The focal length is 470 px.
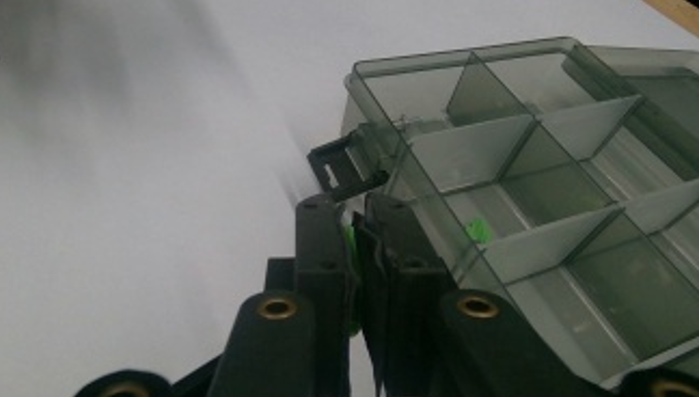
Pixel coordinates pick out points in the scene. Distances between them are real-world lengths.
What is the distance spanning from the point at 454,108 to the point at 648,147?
0.09 metres

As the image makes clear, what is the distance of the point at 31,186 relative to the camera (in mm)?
182

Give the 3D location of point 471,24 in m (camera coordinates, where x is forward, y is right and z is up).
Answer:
(0.329, 0.083, 0.119)

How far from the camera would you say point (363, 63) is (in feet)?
0.67

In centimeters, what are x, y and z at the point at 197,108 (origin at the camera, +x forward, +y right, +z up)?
(22.9, -7.6, 4.5)

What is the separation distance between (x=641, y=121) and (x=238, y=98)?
194 mm

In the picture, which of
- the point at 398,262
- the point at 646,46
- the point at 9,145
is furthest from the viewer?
the point at 646,46

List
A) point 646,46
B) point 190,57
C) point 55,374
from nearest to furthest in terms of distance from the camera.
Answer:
point 55,374
point 190,57
point 646,46

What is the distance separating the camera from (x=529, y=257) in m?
0.18

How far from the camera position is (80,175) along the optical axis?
190mm

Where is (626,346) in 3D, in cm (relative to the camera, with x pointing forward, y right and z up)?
(18.6, 10.5, -5.6)

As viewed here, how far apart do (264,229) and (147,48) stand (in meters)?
0.14

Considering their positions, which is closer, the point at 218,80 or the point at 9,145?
the point at 9,145

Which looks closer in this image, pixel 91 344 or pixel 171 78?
pixel 91 344

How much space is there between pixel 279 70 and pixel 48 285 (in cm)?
16.0

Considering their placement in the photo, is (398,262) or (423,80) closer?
(398,262)

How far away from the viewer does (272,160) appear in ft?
0.71

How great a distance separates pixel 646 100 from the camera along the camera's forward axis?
0.23 meters

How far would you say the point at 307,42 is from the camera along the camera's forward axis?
282 millimetres

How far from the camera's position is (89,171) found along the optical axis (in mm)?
193

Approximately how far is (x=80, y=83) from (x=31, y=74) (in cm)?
2.5

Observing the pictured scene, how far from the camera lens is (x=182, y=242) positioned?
0.18 m

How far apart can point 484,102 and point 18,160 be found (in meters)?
0.21
